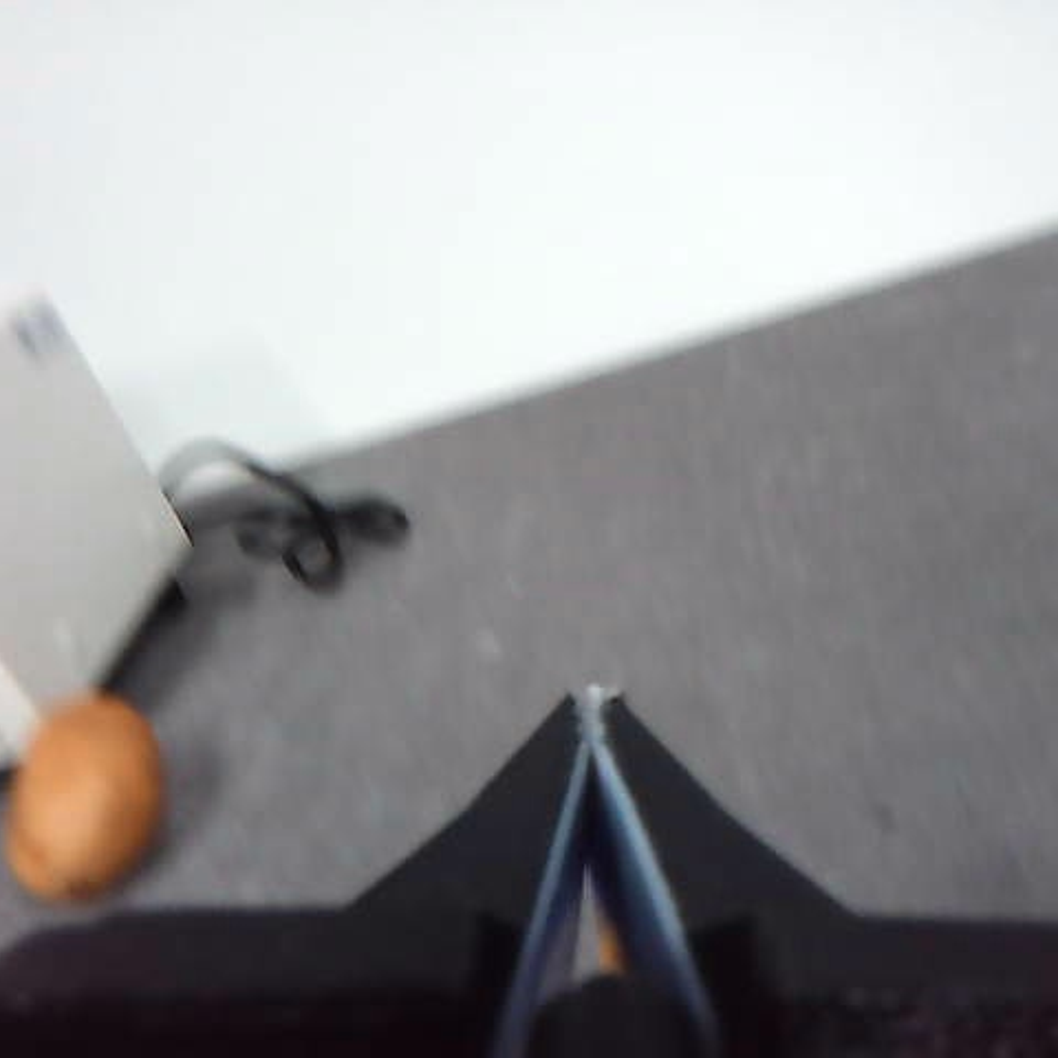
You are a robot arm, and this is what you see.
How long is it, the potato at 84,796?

9 cm

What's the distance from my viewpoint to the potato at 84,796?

40 cm

